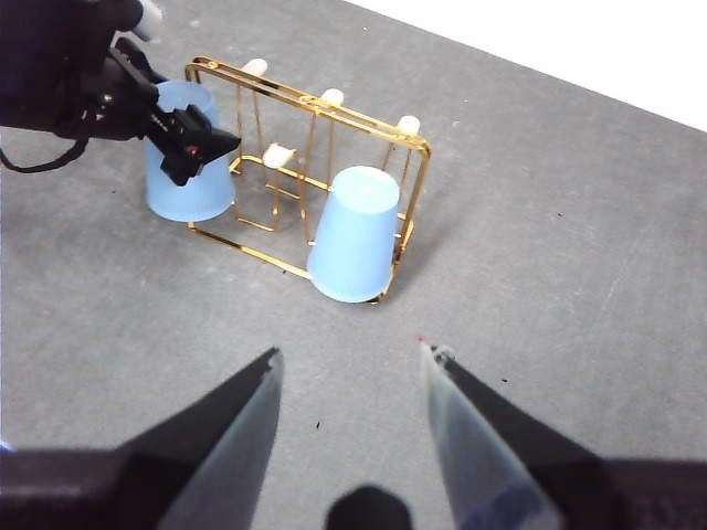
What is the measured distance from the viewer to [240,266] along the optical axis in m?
0.520

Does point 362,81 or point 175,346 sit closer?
point 175,346

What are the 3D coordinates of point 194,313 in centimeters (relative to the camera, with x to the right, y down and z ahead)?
(-16.2, 4.8, 48.4)

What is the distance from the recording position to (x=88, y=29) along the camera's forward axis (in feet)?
1.068

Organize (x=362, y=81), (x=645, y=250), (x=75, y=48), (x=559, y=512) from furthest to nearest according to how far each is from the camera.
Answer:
(x=362, y=81) → (x=645, y=250) → (x=75, y=48) → (x=559, y=512)

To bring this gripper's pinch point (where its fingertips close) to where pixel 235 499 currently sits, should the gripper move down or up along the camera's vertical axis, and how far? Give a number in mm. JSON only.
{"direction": "down", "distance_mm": 18}

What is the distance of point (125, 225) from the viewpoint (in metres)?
0.530

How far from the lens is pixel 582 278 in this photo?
564mm

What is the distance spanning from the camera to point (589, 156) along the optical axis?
67.9 cm

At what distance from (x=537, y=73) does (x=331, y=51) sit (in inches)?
12.49

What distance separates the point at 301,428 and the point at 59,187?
37.5 cm

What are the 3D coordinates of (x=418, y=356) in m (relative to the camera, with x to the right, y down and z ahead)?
(0.055, 0.091, 0.489)

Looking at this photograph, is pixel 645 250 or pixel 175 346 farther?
pixel 645 250

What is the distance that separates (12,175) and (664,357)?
2.373 ft

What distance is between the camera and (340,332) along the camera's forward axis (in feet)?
1.614

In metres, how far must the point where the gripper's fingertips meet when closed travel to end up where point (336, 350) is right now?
0.354

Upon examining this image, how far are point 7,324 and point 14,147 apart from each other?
232mm

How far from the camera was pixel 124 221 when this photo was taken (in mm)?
532

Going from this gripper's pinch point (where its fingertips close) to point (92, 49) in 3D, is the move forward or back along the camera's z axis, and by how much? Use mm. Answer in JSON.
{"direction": "forward", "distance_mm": 201}

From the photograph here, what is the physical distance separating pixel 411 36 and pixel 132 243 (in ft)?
1.750

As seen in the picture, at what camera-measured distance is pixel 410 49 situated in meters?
0.769

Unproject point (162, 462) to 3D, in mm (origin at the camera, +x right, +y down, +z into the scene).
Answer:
(-26, 26, 65)

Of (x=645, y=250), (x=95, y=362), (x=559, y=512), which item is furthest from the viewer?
(x=645, y=250)

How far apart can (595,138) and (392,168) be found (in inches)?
11.97

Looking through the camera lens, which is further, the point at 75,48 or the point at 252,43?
the point at 252,43

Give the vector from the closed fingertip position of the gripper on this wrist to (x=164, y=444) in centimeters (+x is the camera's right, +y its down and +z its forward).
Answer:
(-3.1, 0.3, -5.4)

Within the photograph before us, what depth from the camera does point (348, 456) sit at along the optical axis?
0.429 meters
